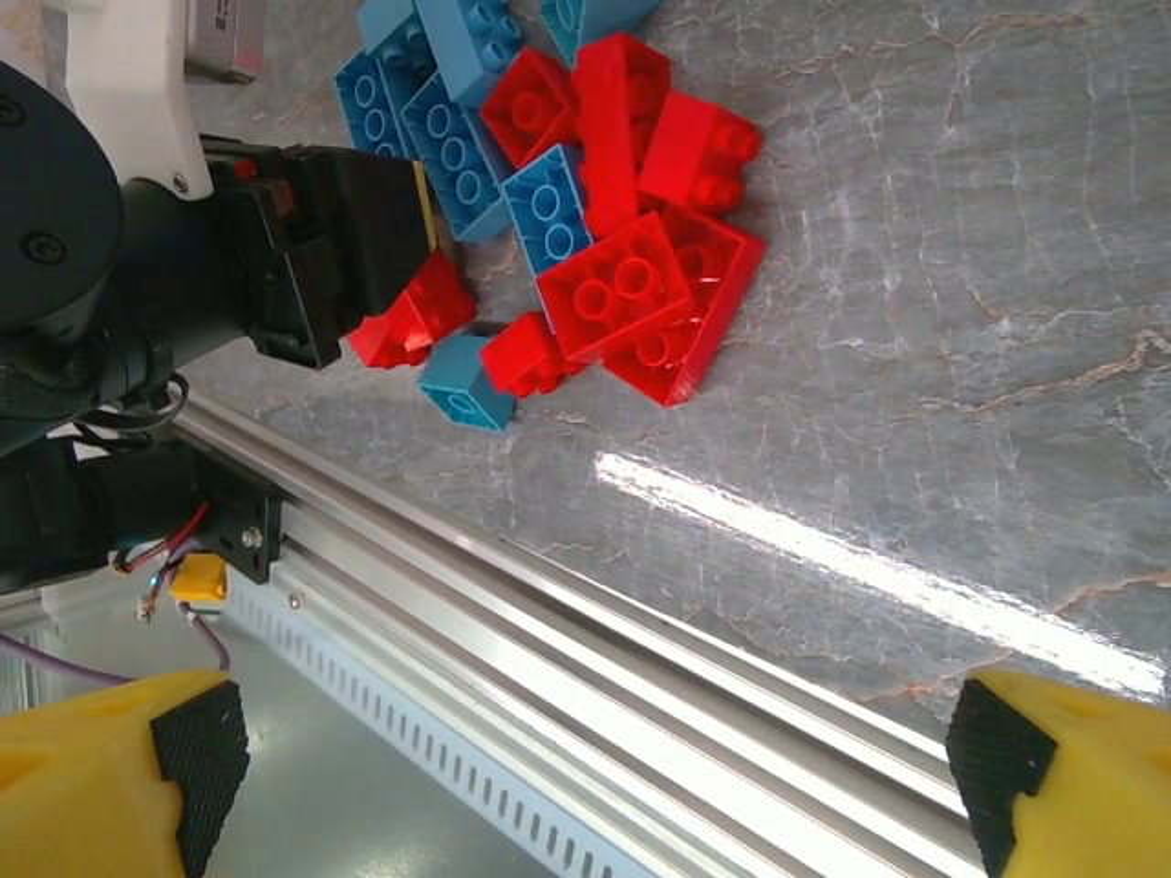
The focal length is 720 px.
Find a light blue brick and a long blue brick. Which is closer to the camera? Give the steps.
Light blue brick: pixel (452, 379), depth ≈ 30.4 cm
Long blue brick: pixel (472, 35), depth ≈ 26.8 cm
Comparison: 26.8 < 30.4
Answer: long blue brick
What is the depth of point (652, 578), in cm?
29.6
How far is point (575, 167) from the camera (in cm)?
26.4
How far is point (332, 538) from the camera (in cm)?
42.3
